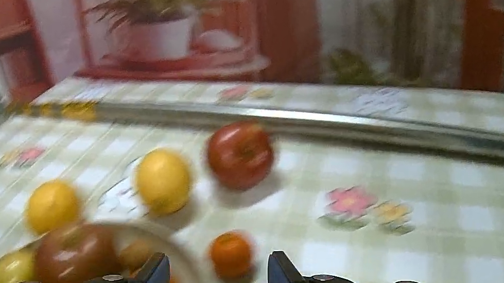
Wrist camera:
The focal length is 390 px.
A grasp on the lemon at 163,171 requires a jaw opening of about 2.0 inches.
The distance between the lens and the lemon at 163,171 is 12.8 inches.
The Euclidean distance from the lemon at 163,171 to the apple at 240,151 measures 2.8 inches.
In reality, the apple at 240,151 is 2.3 inches wide.
